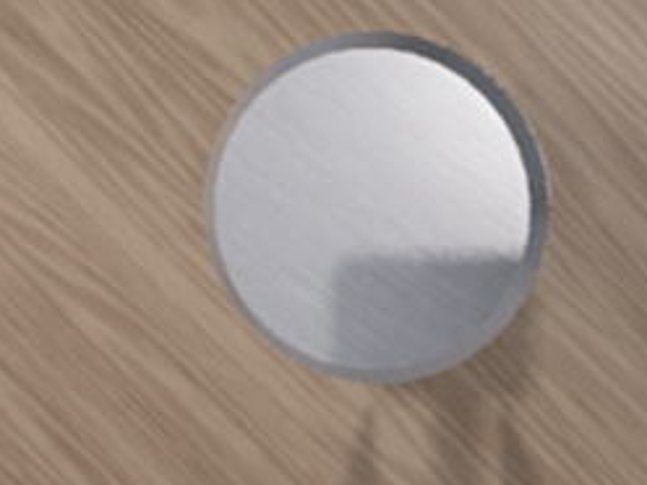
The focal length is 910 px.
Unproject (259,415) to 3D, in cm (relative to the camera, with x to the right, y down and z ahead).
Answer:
(-2.2, 6.0, 31.6)

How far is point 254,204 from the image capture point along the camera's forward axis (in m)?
0.194

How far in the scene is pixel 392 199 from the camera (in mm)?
186

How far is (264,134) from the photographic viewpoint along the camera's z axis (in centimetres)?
19.2

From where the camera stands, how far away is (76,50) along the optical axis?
0.319 meters

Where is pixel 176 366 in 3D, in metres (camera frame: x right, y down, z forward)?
(-0.051, 0.043, 0.322)

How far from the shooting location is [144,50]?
1.029ft

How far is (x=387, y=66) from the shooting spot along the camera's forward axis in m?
0.184

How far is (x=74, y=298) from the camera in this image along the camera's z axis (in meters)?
0.329

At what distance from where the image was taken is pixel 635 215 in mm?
279
